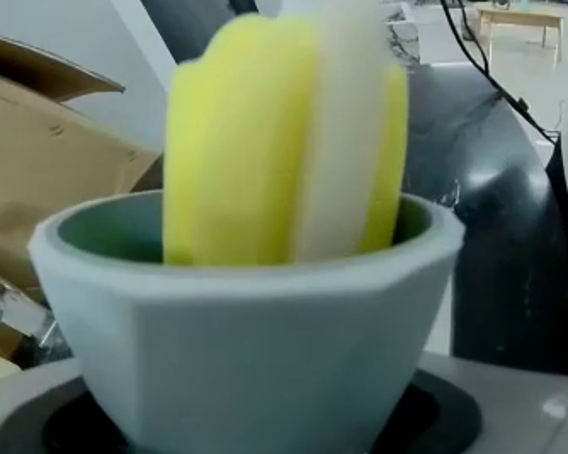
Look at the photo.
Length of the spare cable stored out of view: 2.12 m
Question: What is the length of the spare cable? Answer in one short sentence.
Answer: The spare cable is 2.12 m long.

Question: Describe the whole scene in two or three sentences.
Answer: A pale grey-green bowl with a faceted outside fills the foreground, holding a blurry upright object with yellow and whitish parts. Behind it are brown cardboard on the left and a shiny dark surface on the right. A wooden table stands far off in the upper right.

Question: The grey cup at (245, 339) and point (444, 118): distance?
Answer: 31.3 cm.

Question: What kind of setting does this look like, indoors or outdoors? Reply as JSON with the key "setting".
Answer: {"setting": "indoors"}

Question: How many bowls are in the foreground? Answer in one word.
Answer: One

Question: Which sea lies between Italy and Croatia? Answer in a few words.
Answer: The Adriatic Sea

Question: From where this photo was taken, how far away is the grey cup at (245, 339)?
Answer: 3.6 cm.

